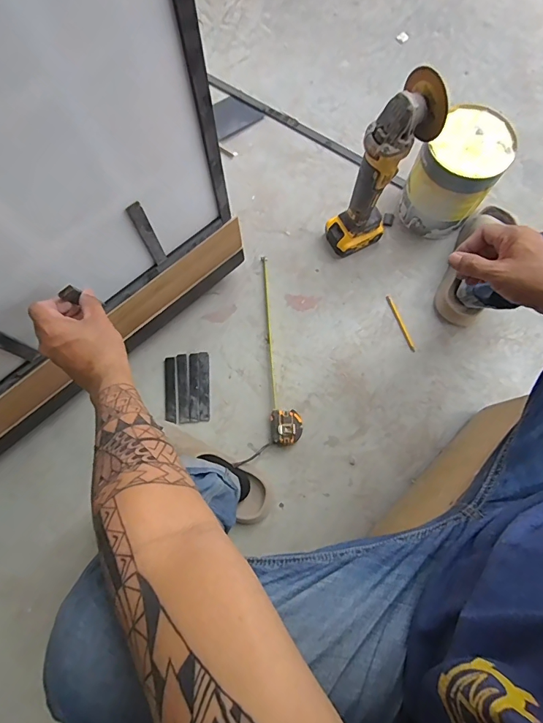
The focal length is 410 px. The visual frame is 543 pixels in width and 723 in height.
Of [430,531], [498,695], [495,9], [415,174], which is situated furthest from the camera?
[495,9]

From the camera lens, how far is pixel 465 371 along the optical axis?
847mm

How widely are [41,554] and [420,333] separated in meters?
0.872

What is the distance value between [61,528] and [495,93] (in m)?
1.414

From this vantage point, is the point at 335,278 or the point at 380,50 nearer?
the point at 335,278

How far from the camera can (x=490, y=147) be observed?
745 millimetres

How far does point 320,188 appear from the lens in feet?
3.132

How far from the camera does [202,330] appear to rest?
34.59 inches

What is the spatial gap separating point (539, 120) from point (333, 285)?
27.53 inches

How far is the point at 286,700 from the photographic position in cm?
19.5

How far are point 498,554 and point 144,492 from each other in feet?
0.957

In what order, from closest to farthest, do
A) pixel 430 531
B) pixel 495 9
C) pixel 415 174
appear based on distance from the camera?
pixel 430 531, pixel 415 174, pixel 495 9

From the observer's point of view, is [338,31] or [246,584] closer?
[246,584]

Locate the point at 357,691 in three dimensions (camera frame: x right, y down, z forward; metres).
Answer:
(0.072, 0.276, 0.344)

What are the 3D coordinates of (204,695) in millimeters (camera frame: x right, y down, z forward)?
(-33, 166, 204)

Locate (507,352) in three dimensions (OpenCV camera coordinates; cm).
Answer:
(49.4, -1.9, 85.0)

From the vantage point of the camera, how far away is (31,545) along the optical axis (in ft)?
2.562

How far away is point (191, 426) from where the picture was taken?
82.4cm

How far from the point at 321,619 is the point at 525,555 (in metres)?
0.175

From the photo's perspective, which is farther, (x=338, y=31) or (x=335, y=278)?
(x=338, y=31)

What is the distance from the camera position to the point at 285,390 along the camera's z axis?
2.756 feet

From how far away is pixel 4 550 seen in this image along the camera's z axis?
77.3 centimetres

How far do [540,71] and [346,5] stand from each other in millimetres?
538
